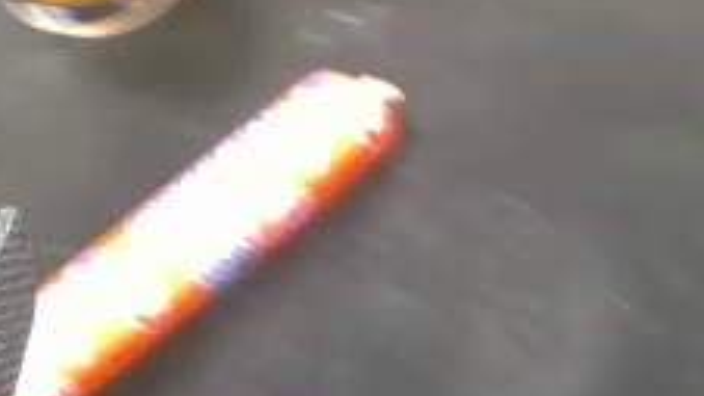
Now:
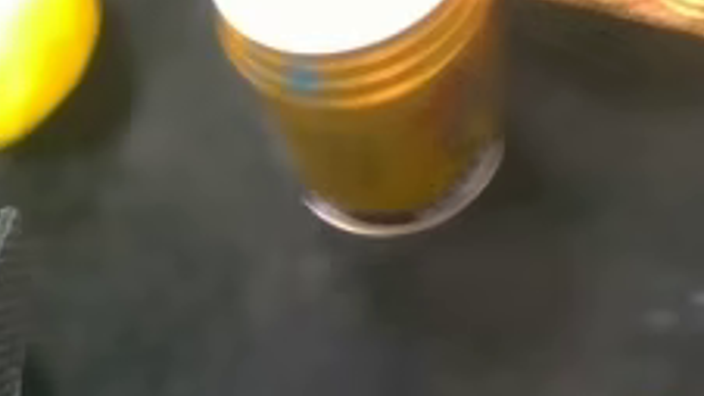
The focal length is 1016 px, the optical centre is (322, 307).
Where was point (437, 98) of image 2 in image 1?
out of view
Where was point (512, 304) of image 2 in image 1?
[207, 57]
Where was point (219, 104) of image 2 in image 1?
out of view
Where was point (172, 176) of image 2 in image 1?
out of view
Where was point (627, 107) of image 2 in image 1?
out of view
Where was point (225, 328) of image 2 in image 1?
out of view
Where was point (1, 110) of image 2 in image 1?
out of view
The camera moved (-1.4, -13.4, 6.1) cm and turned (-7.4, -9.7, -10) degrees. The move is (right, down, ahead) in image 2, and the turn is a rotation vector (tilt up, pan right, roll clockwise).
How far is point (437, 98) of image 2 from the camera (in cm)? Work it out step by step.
Match in image 1: out of view, so can't triangulate
Depth ≈ 24.3 cm
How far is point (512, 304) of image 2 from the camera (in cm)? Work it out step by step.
Match in image 1: (207, 57)
Lens distortion: small
With the camera's turn undone = (207, 57) rotated by (7.4, 9.7, 10) degrees = (437, -89)
Shift in y = -89 - 304 = -393 px
Pixels from centre = -89 - 307 = -396 px
Depth = (focal length * move down - pixels from centre * move ahead) / shift = (1016 * (-13.4) - (-396) * 6.1) / (-393) = (-13614.4 - (-2415.6)) / (-393) = -11198.8 / (-393) = 28.5 cm
